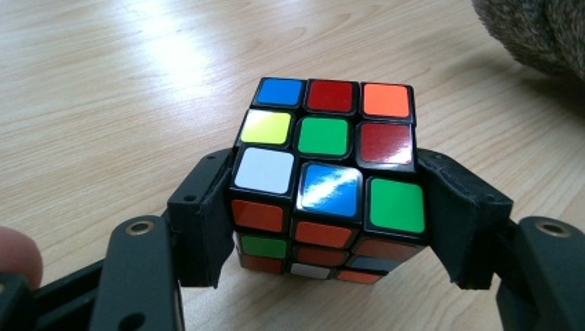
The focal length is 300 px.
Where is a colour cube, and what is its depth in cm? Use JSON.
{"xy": [326, 195], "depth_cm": 7.8}
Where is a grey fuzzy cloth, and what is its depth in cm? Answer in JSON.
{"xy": [537, 26], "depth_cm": 17.4}
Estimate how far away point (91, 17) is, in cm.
24.5
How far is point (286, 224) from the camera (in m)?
0.08
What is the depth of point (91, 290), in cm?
6.5
